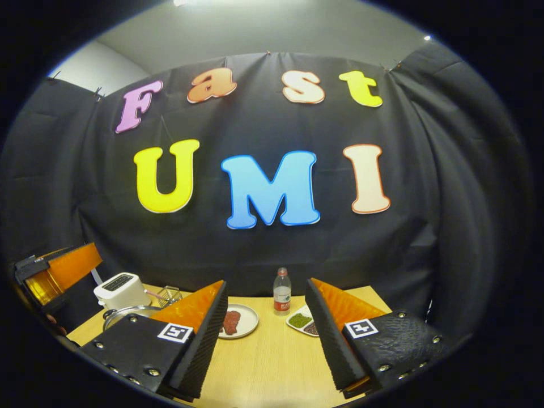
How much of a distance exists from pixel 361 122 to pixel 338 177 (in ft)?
0.99

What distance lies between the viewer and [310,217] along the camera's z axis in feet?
2.14

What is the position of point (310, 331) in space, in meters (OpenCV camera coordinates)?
(0.132, 0.457, 0.432)

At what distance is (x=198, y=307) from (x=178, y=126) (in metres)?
0.80

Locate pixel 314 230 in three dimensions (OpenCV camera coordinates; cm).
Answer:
(16.0, 11.0, 65.5)

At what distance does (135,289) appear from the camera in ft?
1.50

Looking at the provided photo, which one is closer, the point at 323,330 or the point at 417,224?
the point at 323,330

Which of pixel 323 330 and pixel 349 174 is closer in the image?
pixel 323 330

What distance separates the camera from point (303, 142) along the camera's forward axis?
0.64 m

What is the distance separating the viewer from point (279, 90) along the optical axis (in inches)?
24.52

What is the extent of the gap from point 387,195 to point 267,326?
710 millimetres

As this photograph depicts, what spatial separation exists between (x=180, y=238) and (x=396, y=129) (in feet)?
3.56

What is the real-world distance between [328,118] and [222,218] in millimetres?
614

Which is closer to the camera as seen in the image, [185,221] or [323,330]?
[323,330]

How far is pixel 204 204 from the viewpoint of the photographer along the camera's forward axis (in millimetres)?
662

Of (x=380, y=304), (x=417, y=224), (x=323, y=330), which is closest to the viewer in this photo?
(x=323, y=330)

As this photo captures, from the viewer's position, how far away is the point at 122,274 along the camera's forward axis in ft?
1.61

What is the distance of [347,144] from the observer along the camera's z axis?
62.9 centimetres

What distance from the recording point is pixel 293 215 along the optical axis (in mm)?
654

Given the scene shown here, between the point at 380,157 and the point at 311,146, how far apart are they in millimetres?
291

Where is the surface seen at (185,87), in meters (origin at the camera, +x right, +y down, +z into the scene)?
(-0.407, -0.646, 0.630)

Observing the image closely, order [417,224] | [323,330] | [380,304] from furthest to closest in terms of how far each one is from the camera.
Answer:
[417,224] > [380,304] > [323,330]

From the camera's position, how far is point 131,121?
61.1cm
